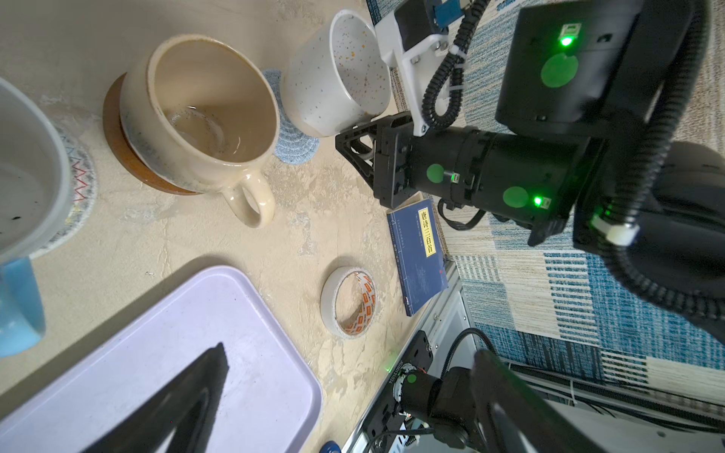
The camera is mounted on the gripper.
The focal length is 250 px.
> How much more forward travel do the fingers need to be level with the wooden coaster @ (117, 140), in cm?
14.5 cm.
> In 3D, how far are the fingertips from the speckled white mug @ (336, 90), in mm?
200 mm.
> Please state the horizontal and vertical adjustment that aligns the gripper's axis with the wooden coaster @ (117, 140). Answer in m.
Left by 0.179 m / up by 0.050 m.
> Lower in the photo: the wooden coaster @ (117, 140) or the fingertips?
The fingertips.
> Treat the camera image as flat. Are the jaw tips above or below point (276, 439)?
Above.
